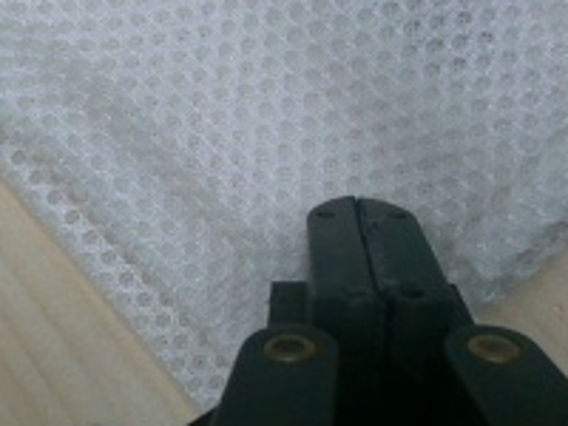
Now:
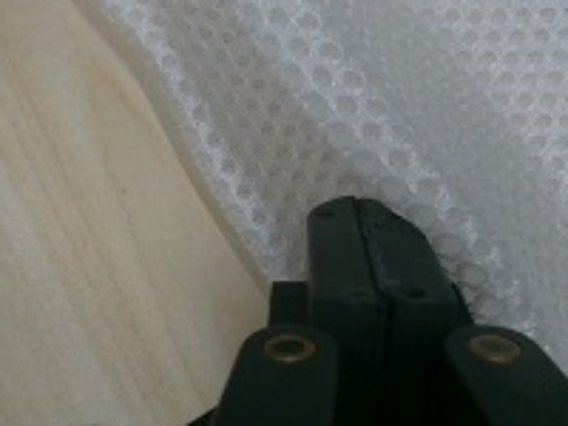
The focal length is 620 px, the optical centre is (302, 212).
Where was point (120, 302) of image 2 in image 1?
out of view
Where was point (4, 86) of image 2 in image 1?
out of view
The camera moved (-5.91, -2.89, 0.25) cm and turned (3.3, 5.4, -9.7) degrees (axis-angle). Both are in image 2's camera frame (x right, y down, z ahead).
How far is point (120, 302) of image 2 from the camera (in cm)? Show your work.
In image 1: out of view, so can't triangulate
Depth by eye ≈ 11.0 cm
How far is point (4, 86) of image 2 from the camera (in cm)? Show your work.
In image 1: out of view, so can't triangulate
Depth by eye ≈ 11.3 cm
